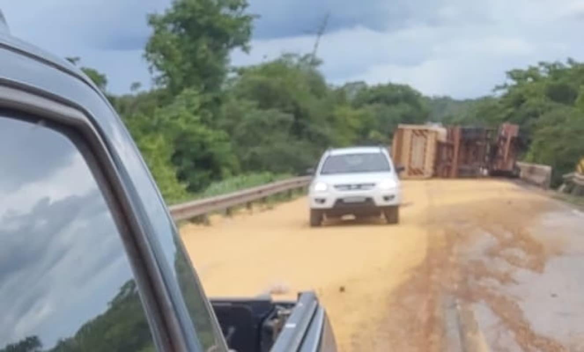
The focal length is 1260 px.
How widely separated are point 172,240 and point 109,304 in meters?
0.39

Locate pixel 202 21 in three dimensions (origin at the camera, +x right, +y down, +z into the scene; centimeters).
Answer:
(-411, -713, 5822)

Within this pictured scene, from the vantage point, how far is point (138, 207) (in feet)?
7.97

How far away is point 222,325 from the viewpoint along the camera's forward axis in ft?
14.1

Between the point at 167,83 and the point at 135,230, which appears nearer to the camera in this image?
the point at 135,230

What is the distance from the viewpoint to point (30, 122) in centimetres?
205

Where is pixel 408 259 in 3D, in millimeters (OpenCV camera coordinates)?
(1577, 1130, 17109)

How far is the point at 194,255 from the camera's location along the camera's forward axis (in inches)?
721

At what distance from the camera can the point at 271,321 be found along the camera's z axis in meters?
4.13

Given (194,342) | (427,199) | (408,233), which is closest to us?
(194,342)

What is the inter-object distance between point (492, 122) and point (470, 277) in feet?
213

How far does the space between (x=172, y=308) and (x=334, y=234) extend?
19480 mm

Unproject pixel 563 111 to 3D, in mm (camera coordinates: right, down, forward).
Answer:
(13876, -3303, 64688)

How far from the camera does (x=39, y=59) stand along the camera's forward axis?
212 centimetres

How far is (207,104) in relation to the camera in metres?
59.2

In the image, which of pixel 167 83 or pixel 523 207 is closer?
pixel 523 207

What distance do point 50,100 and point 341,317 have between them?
32.1 ft

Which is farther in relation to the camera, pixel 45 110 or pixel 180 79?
pixel 180 79

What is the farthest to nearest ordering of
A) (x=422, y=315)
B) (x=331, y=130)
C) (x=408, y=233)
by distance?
(x=331, y=130) > (x=408, y=233) > (x=422, y=315)

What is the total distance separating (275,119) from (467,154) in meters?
15.8

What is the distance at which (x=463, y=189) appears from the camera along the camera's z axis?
40250mm

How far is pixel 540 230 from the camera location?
21656mm

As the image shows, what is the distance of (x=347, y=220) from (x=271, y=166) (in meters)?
38.1
